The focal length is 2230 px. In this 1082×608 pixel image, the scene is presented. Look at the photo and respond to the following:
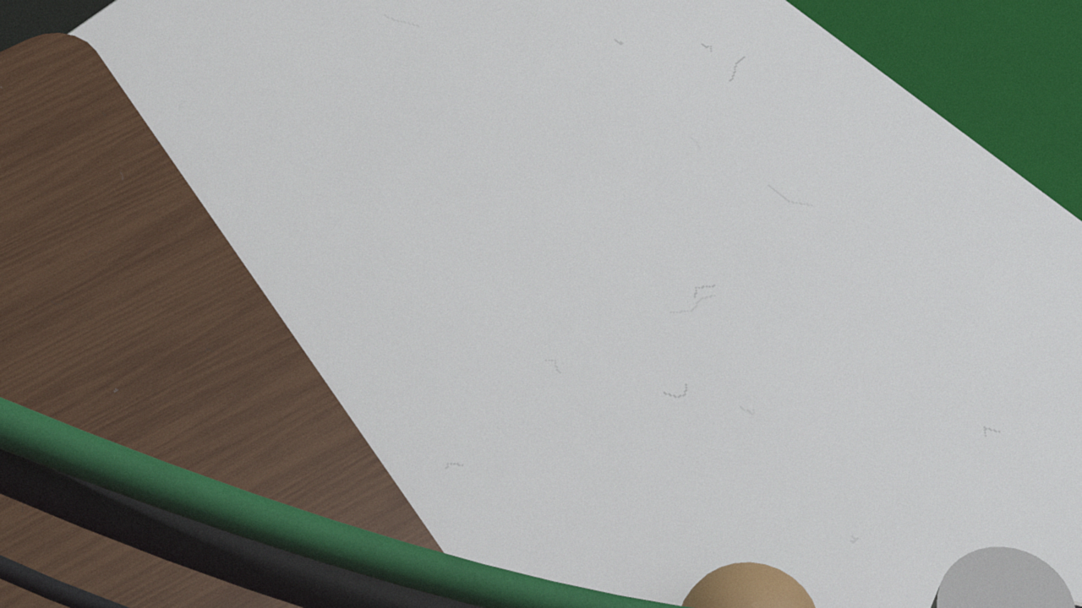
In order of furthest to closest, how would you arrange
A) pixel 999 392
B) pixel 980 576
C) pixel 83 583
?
pixel 999 392, pixel 83 583, pixel 980 576

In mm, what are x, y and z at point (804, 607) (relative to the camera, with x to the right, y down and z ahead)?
(71, 82, 600)

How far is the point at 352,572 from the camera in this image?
43.3cm

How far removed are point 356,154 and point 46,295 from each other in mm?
108

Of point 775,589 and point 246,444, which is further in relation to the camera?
point 246,444

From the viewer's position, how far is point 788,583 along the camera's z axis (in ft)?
1.98

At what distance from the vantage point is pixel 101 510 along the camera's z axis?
0.40 m

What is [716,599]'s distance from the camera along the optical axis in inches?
23.54

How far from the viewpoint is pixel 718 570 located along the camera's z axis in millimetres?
609

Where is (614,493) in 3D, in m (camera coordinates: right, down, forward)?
(0.022, 0.056, 0.655)

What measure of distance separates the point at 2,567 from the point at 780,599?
238 millimetres

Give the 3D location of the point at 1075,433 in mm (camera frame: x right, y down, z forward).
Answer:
(160, 39, 669)

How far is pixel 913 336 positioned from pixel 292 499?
0.20m

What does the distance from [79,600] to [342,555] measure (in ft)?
0.21

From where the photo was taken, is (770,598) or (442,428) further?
(442,428)

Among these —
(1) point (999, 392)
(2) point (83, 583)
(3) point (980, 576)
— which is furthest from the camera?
(1) point (999, 392)

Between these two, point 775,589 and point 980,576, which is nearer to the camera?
point 980,576

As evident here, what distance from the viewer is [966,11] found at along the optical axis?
1.72 m

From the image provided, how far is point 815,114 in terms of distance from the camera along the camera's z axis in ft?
2.40

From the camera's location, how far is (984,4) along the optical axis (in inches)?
67.85

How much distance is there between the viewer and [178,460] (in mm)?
657

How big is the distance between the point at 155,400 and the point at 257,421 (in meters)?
0.03
